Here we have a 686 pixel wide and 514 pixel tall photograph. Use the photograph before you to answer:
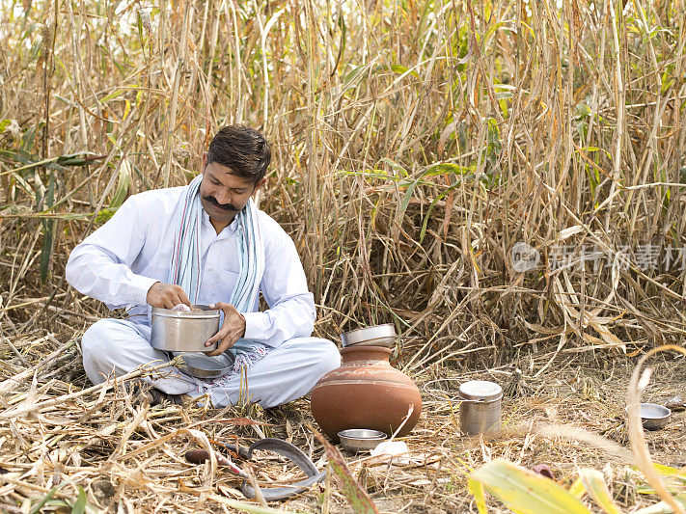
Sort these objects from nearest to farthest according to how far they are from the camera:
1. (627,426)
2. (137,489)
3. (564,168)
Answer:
(137,489) < (627,426) < (564,168)

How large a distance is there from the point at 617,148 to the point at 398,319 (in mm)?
1164

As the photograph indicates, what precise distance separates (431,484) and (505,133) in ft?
5.58

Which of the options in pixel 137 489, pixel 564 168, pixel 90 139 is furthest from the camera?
pixel 90 139

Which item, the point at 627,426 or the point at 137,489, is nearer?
the point at 137,489

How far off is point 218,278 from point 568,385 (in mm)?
1471

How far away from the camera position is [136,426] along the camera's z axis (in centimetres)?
218

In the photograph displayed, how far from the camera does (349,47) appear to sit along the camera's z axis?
4.10 meters

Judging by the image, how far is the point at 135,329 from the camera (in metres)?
2.94

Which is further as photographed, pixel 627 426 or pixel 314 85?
pixel 314 85

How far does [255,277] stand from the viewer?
121 inches

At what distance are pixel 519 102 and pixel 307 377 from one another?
4.44 feet

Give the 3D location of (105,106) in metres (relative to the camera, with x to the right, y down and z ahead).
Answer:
(-1.08, -0.69, 3.65)

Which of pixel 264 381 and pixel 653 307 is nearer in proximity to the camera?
pixel 264 381

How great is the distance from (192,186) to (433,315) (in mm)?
1205

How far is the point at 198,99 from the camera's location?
3.71 metres

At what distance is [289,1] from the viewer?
11.3ft

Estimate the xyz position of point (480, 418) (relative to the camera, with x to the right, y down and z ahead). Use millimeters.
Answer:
(438, 515, 2560)

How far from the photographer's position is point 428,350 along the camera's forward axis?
11.3ft

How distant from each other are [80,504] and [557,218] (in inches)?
96.6

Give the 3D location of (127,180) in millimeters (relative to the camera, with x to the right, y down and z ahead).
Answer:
(-928, -329, 3447)

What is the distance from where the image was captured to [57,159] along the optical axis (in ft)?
11.6

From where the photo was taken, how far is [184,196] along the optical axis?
307cm
